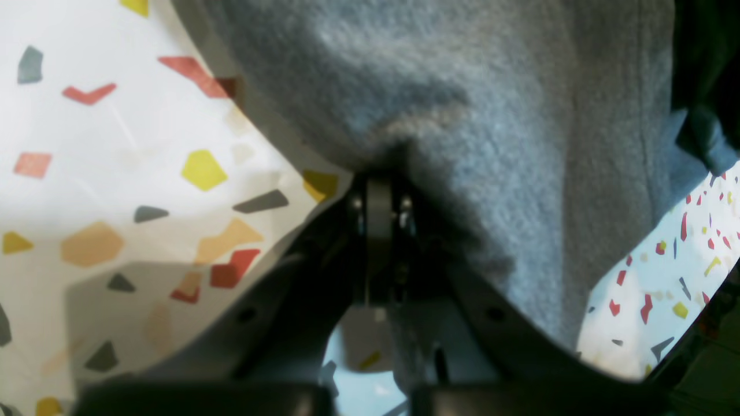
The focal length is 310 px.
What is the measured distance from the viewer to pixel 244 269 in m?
0.103

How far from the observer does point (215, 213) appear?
3.90 inches

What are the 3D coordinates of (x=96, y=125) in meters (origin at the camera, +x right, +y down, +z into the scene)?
(-0.077, -0.024, 0.085)

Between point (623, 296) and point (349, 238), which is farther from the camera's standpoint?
point (623, 296)

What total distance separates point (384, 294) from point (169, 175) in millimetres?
75

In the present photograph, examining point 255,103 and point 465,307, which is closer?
point 465,307

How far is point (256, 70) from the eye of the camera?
0.320ft

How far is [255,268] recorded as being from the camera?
0.343 ft

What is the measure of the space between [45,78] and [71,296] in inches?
2.29

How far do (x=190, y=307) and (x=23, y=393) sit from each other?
0.044 m

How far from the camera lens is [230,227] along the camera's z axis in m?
0.101

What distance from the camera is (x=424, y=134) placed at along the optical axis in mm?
97

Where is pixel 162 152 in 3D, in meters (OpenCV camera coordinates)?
(-0.063, -0.017, 0.092)

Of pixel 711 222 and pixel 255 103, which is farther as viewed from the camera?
pixel 711 222

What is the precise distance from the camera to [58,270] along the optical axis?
83 millimetres

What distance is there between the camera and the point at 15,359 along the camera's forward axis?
0.081m

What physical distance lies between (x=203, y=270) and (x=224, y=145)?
0.132ft

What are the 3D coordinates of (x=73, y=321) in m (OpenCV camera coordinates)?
(-0.084, 0.031, 0.085)

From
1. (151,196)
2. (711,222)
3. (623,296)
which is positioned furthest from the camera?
(711,222)

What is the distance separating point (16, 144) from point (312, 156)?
0.077 metres

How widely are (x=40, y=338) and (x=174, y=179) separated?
0.178 feet

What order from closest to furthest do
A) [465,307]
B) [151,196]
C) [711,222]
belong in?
[465,307], [151,196], [711,222]

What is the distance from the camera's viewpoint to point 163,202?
3.67 inches
